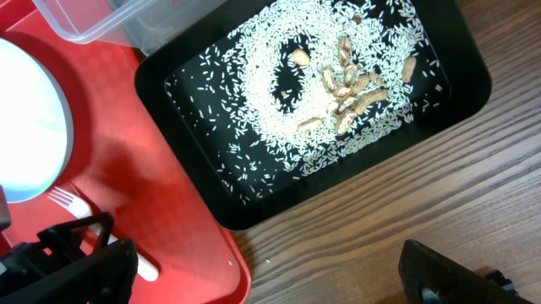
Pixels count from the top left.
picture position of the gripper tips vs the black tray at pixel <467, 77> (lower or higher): Lower.
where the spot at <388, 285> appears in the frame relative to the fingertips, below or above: Below.
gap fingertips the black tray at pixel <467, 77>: 9.7 in.
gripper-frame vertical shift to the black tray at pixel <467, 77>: 1.2 in up.
